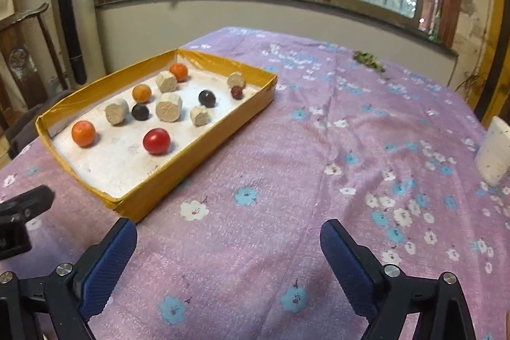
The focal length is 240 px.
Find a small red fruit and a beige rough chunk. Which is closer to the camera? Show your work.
Small red fruit: pixel (156, 142), depth ≈ 25.6 cm
Beige rough chunk: pixel (169, 106), depth ≈ 30.5 cm
Depths: 25.6 < 30.5
Closer to the camera: small red fruit
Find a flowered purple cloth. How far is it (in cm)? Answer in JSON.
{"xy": [228, 298], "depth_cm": 15.3}
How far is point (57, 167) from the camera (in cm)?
24.6
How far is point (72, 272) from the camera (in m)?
0.063
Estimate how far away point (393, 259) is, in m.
0.165
